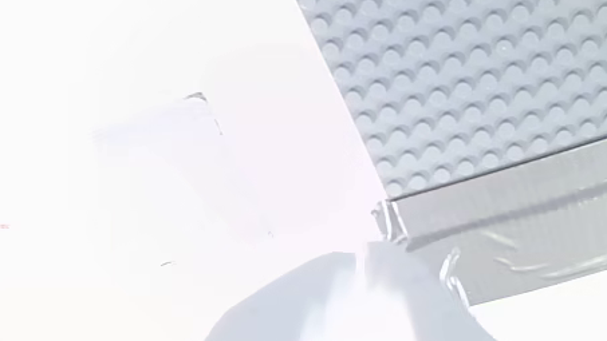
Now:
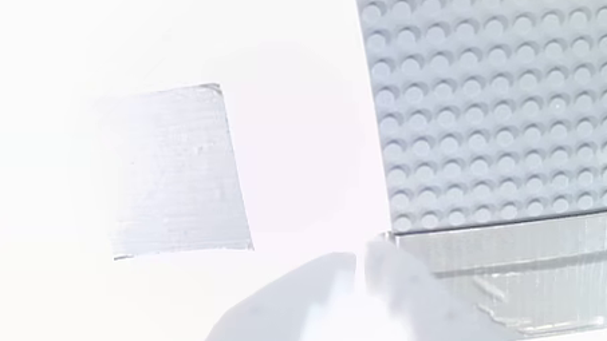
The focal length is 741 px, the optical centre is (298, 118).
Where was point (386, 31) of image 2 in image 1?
[326, 14]
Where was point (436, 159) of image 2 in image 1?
[406, 123]
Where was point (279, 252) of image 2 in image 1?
[294, 235]
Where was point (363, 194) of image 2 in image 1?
[351, 168]
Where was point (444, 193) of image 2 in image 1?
[425, 154]
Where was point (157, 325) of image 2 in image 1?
[211, 321]
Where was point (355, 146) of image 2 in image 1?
[331, 124]
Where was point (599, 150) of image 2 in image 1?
[564, 83]
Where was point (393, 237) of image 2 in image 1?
[390, 204]
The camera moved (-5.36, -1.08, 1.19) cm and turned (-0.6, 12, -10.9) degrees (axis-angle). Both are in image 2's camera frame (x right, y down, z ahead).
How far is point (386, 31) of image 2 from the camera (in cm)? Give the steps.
Match in image 1: (326, 14)
Lens distortion: small
Without the rotation = (326, 14) rotated by (0.6, -12, 10.9) degrees = (191, -3)
Parallax in x = 191 - 386 = -195 px
Pixels from centre = 191 - 298 = -107 px
Depth = (focal length × move right - pixels from centre × move ahead) / parallax = (741 × (-5.36) - (-107) × 1.19) / (-195) = (-3971.76 - (-127.33)) / (-195) = -3844.43 / (-195) = 19.7 cm
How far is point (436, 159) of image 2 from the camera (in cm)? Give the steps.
Match in image 1: (406, 123)
Lens distortion: small
Without the rotation = (406, 123) rotated by (0.6, -12, 10.9) degrees = (249, 121)
Parallax in x = 249 - 436 = -187 px
Pixels from centre = 249 - 298 = -49 px
Depth = (focal length × move right - pixels from centre × move ahead) / parallax = (741 × (-5.36) - (-49) × 1.19) / (-187) = (-3971.76 - (-58.31)) / (-187) = -3913.45 / (-187) = 20.9 cm
